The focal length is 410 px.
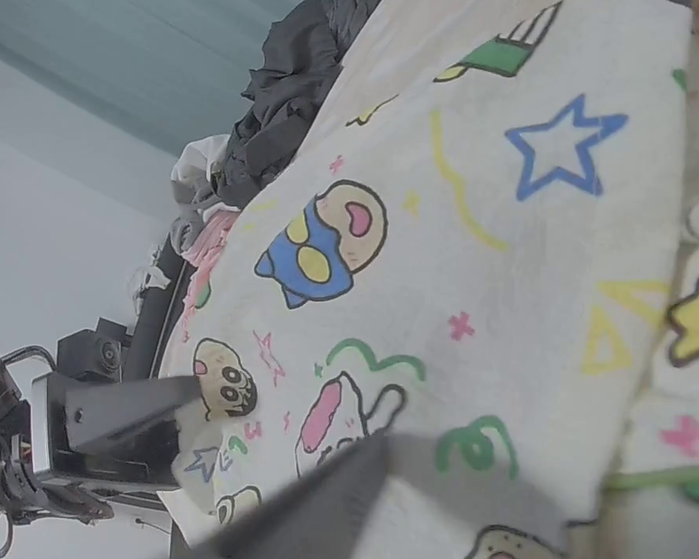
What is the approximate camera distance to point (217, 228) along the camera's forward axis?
2.505 feet

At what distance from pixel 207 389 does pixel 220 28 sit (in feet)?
6.55

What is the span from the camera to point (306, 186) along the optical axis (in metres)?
0.18

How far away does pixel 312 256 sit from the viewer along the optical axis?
16.8cm

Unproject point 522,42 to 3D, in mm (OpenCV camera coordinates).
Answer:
(45, -67, 95)

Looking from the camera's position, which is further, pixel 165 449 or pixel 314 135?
pixel 314 135

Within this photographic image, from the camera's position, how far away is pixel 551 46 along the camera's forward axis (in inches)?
3.42

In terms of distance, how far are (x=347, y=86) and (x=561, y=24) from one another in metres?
0.43

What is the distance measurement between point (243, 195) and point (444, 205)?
521 millimetres

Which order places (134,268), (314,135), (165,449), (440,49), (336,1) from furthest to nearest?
(134,268) → (336,1) → (314,135) → (440,49) → (165,449)

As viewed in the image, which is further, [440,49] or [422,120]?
[440,49]

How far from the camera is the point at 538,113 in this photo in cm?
9.0

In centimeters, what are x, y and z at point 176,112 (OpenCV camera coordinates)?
(-105.2, -91.0, 232.5)

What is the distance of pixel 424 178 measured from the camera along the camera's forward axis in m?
0.12

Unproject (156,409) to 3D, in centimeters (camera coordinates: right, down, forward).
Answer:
(-9.3, 6.0, 19.5)

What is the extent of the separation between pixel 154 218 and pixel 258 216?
108.15 inches

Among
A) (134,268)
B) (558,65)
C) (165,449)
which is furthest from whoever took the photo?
(134,268)

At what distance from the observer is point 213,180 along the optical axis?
0.68 m

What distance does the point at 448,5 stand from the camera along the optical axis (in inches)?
11.46

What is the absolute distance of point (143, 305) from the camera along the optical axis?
251.5 cm

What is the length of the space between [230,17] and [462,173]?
2005mm
